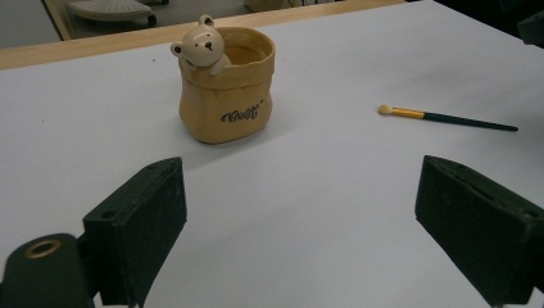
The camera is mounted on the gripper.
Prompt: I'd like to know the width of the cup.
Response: 7.1 cm

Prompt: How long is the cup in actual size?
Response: 10.0 cm

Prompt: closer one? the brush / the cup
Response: The cup

